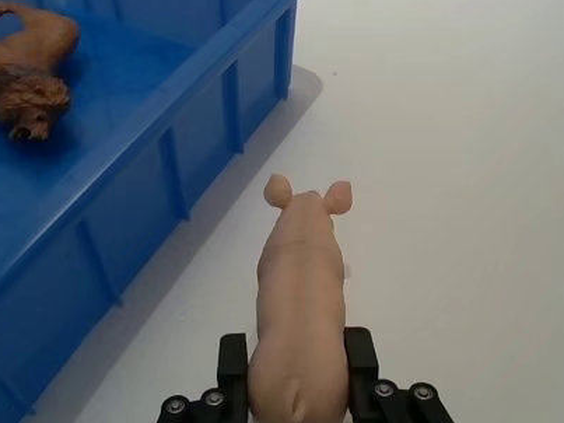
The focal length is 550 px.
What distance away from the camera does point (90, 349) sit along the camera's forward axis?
20.1cm

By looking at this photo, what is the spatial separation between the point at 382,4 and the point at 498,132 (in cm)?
12.8

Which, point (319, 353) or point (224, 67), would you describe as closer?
point (319, 353)

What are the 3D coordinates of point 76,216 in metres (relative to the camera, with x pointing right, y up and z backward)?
(-0.058, -0.001, -0.155)

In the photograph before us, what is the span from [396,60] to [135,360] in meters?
0.222

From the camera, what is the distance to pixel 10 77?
0.238 m

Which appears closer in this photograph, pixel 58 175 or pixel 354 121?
pixel 58 175

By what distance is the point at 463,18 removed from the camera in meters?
0.351

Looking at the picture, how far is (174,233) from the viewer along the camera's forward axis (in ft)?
0.774

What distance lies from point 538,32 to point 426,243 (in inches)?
7.35

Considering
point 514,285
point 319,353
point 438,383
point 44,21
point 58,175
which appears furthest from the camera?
point 44,21

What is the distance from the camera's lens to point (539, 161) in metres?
0.273

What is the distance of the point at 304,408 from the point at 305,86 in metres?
0.199

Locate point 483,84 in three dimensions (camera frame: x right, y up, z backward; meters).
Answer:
(0.113, 0.071, -0.310)

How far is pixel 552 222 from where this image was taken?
0.250 metres

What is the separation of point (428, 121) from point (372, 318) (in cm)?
12.3

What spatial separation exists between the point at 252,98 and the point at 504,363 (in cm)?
15.5

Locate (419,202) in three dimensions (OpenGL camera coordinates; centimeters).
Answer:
(6.3, 0.4, -25.6)

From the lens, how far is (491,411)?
19.6cm

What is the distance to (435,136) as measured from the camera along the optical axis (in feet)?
0.929

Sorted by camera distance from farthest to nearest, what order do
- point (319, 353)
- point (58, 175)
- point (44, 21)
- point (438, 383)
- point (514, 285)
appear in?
point (44, 21) → point (58, 175) → point (514, 285) → point (438, 383) → point (319, 353)

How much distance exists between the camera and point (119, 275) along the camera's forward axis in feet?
0.679

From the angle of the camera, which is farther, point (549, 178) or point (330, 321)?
point (549, 178)
